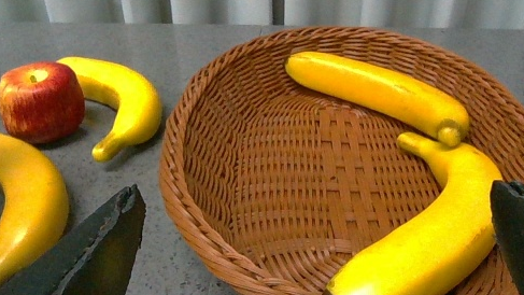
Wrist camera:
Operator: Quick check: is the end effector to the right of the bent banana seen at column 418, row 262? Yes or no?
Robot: no
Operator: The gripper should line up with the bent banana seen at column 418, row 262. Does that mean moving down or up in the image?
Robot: down
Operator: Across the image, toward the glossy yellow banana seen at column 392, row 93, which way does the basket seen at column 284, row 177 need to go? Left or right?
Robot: right
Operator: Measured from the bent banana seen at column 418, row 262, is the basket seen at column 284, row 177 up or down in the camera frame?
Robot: up
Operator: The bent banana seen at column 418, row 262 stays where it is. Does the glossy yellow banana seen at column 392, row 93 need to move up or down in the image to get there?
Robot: down
